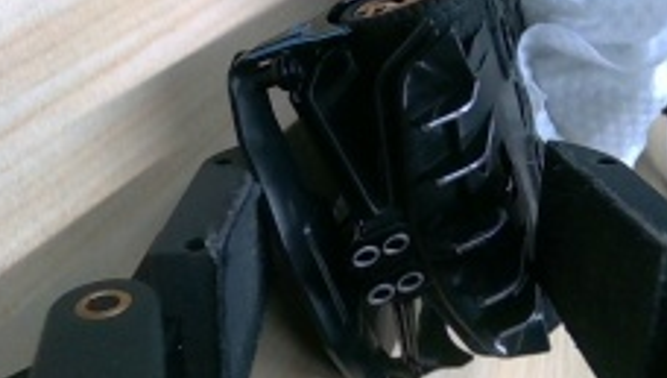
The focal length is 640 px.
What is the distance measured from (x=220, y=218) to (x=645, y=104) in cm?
10.9

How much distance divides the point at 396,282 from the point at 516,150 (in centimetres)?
2.6

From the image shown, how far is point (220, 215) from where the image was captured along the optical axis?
7.5 centimetres

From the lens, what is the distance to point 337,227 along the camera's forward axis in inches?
3.58

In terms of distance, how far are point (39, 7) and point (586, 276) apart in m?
0.09

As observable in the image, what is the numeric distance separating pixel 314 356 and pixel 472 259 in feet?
0.13

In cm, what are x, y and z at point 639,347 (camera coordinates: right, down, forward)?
(3.4, 1.7, 7.0)

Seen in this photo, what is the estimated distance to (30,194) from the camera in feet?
0.29

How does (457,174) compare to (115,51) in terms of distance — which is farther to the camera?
(115,51)

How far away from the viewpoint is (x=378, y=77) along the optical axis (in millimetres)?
83

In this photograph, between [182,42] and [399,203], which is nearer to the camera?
[399,203]

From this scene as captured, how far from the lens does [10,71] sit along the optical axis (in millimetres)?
94

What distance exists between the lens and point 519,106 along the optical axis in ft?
0.32

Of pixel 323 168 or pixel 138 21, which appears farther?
pixel 138 21

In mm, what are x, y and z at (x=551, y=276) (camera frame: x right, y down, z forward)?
(31, 12, 89)

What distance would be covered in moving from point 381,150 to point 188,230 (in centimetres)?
2.8

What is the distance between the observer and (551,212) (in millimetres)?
89

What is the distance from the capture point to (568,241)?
3.34 inches

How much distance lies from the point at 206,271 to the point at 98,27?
60 millimetres

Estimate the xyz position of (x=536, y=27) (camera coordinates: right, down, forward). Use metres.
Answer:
(0.046, -0.037, 0.141)

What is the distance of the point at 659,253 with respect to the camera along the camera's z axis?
0.217ft
